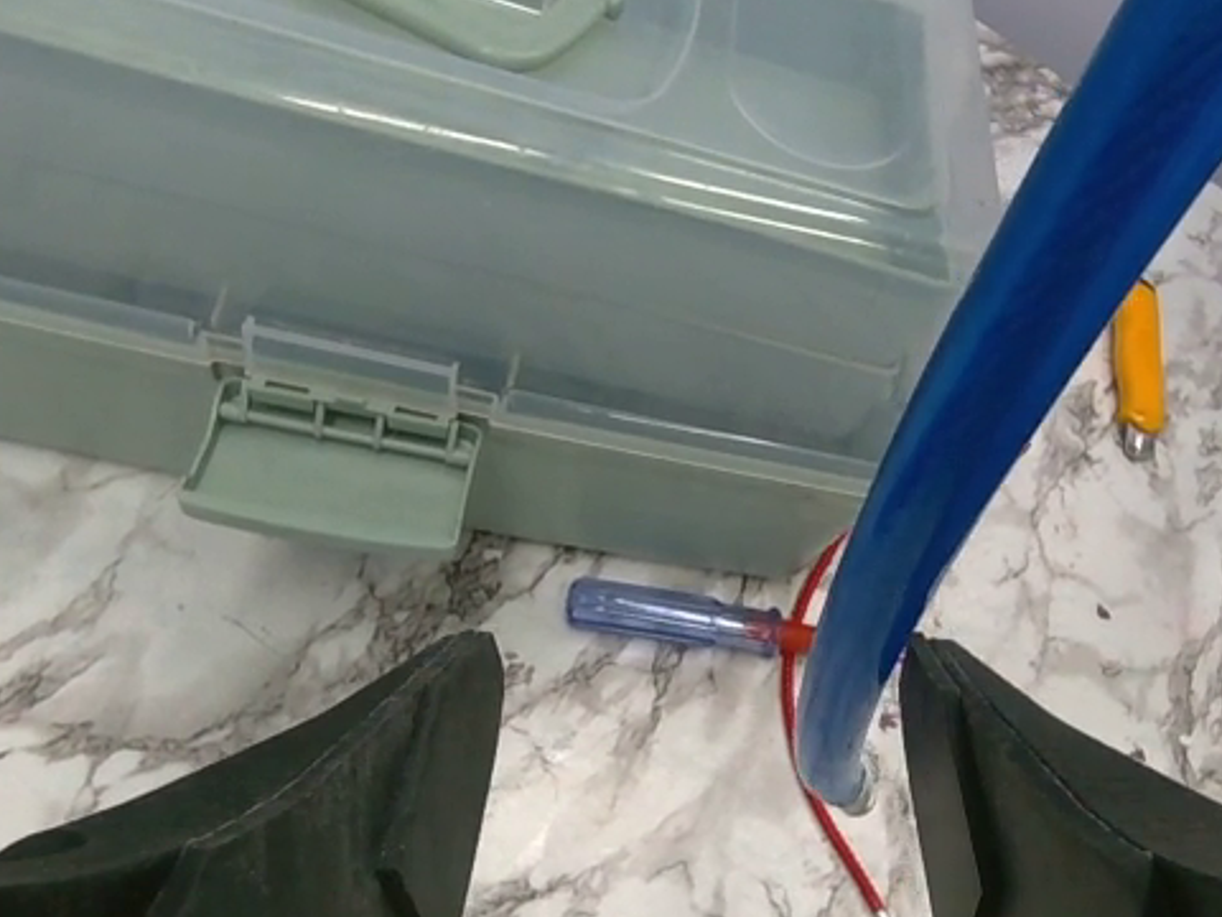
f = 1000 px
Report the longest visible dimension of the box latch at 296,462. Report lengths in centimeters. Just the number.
8.9
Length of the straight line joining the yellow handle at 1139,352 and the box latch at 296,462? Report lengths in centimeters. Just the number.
50.7
